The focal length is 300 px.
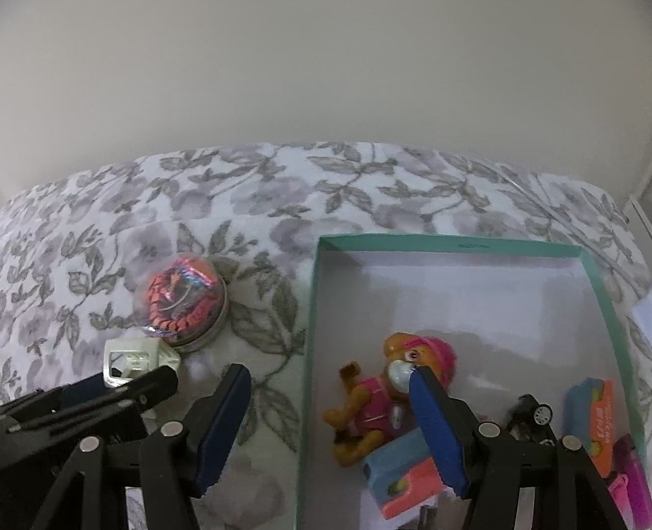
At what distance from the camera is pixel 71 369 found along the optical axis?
18.1 cm

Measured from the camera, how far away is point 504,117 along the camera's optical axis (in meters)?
0.289

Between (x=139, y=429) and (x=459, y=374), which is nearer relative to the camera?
(x=139, y=429)

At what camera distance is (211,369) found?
18.3 centimetres

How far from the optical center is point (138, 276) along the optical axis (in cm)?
23.8

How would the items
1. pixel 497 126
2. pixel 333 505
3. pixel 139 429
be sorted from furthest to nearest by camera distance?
pixel 497 126
pixel 333 505
pixel 139 429

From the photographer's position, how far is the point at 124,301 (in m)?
0.222

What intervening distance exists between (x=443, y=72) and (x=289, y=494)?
1.314ft

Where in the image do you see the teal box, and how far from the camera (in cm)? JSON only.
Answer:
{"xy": [449, 243], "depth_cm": 20.7}

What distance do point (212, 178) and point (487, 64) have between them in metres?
0.339

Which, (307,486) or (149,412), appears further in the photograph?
(149,412)

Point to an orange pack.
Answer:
(597, 410)

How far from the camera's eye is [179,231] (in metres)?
0.256

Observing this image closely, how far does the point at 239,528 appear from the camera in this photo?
118 mm

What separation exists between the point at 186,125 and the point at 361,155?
245mm

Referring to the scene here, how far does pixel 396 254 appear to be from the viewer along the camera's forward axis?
217 mm

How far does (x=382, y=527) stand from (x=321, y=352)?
11.5cm

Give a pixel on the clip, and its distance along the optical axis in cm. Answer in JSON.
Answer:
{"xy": [135, 358], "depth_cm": 15.9}

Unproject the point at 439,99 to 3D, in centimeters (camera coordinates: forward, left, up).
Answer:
(29.5, -12.9, 19.3)

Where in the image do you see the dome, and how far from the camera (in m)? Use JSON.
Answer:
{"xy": [181, 304], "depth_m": 0.188}

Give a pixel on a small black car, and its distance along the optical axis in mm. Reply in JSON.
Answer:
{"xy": [531, 415], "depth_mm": 119}

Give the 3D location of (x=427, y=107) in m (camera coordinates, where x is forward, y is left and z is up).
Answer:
(0.305, -0.117, 0.185)
